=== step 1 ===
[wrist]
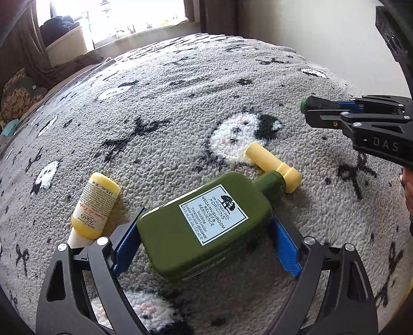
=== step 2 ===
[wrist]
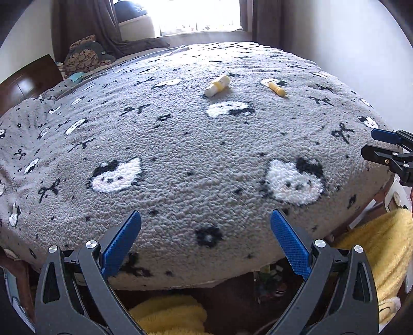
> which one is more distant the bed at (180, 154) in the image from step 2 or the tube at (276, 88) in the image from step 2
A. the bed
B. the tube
B. the tube
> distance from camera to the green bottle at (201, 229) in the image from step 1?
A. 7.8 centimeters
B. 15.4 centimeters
A. 7.8 centimeters
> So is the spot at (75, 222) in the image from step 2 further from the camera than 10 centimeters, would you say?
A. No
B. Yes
B. Yes
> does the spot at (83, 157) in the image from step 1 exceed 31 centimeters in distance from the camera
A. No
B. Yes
A. No
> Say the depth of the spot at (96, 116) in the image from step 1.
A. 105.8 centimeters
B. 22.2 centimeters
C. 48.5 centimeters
B. 22.2 centimeters
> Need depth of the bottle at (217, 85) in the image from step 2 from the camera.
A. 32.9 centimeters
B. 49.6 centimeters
A. 32.9 centimeters
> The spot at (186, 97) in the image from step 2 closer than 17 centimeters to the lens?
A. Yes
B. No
B. No
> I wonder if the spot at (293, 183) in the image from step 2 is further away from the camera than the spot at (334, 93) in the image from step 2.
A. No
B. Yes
A. No
